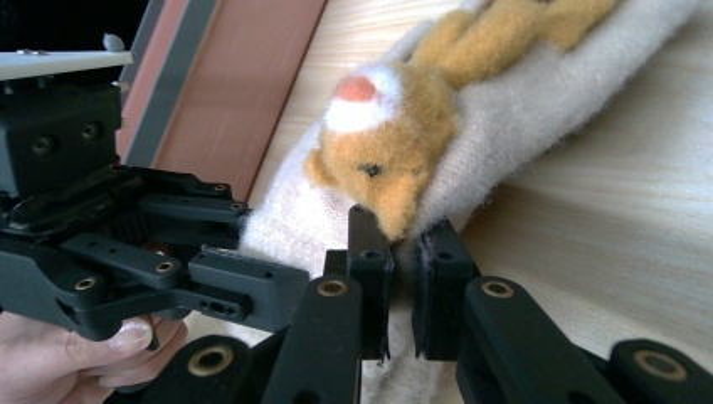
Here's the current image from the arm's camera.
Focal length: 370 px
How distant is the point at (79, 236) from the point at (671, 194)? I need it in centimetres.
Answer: 19.8 centimetres
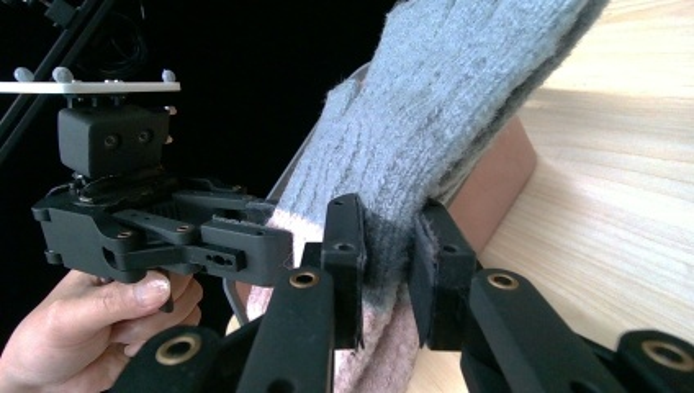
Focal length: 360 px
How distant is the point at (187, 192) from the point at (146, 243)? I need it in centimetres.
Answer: 5.6 centimetres
